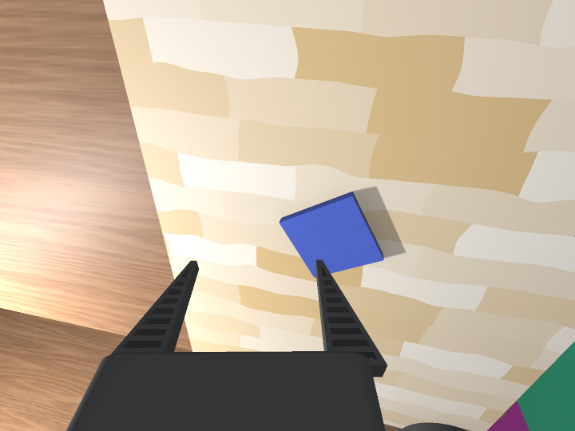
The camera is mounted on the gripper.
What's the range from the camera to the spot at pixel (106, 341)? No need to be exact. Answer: 707 millimeters from the camera.
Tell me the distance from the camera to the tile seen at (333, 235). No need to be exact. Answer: About 202 millimeters from the camera.
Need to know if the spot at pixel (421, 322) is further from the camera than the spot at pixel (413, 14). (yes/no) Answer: yes
